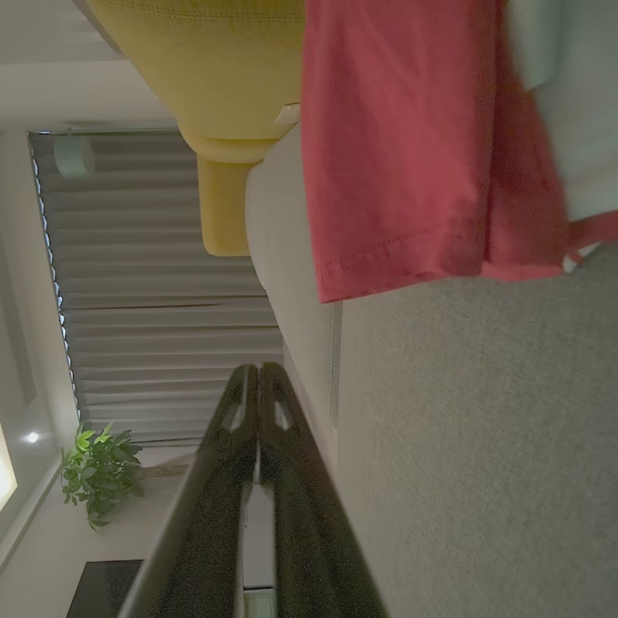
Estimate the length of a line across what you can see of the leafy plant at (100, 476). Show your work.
Actual size: about 60.9 cm
Edges: (61, 478), (136, 475)
Apparent size = sqrt((136 - 61)^2 + (478 - 475)^2) = 75 px
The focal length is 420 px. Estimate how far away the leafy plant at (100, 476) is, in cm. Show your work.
Depth = focal length * actual size / apparent size = 420 * 60.9 / 75 = 341.0 cm
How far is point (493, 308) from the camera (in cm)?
17.7
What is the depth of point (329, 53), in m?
0.17
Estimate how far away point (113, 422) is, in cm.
439.5
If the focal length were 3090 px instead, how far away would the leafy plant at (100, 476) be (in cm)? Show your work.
Depth = focal length * actual size / apparent size = 3090 * 60.9 / 75 = 2509.1 cm
